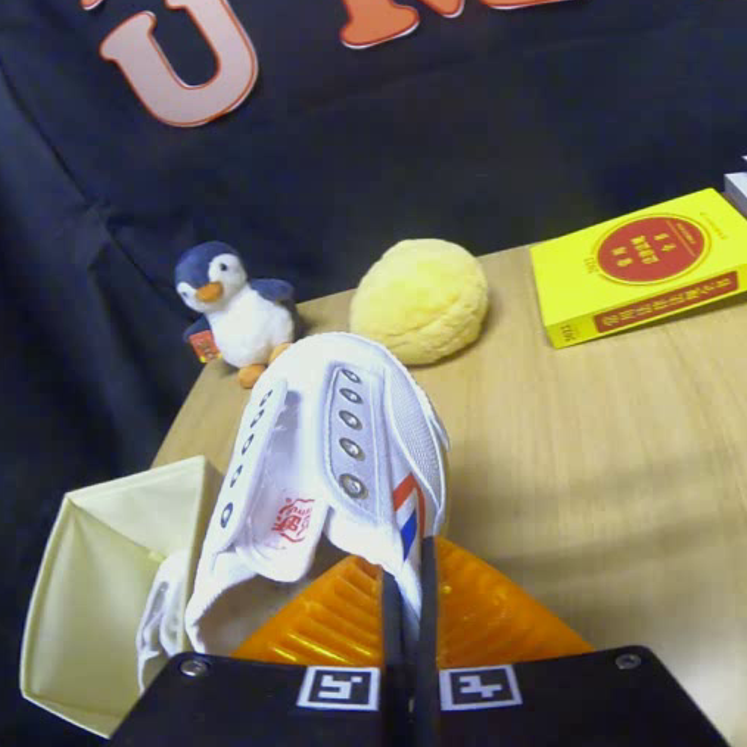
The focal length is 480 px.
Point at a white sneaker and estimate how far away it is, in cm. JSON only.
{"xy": [338, 457], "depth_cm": 14.3}
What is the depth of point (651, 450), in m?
0.365
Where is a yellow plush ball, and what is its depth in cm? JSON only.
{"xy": [416, 310], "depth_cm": 51.9}
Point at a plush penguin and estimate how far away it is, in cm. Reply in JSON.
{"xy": [246, 305], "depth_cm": 64.9}
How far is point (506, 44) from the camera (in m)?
0.527
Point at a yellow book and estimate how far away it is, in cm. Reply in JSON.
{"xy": [678, 254], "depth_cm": 45.6}
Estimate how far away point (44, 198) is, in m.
0.773
